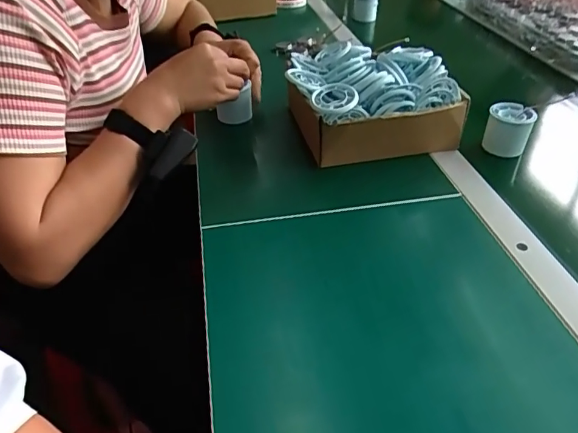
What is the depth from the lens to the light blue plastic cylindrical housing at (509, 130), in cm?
62.1
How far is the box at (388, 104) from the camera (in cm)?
63.1
